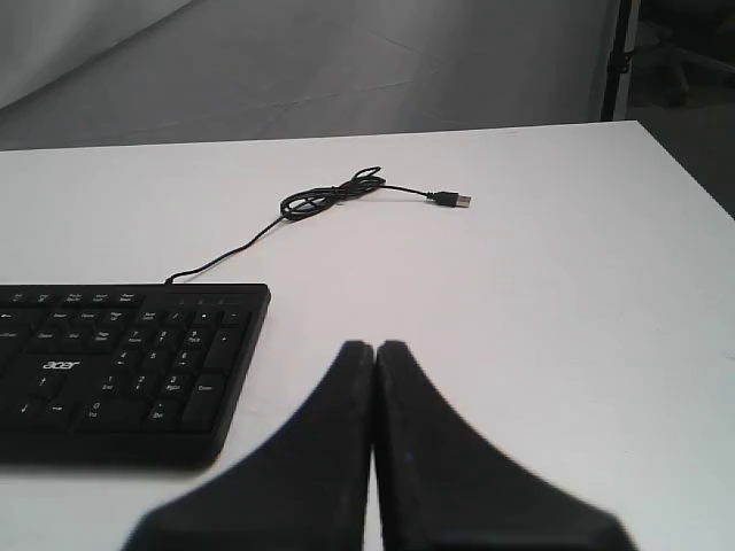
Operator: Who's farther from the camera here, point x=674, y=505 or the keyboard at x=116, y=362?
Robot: The keyboard at x=116, y=362, it's more distant.
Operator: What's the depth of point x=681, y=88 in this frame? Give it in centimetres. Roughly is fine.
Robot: Maybe 237cm.
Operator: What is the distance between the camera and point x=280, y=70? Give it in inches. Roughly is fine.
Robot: 40in from the camera.
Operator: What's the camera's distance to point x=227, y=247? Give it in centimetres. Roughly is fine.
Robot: The depth is 47cm.
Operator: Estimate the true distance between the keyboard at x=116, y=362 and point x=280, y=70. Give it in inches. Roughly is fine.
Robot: Around 31in.
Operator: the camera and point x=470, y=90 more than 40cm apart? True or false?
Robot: true
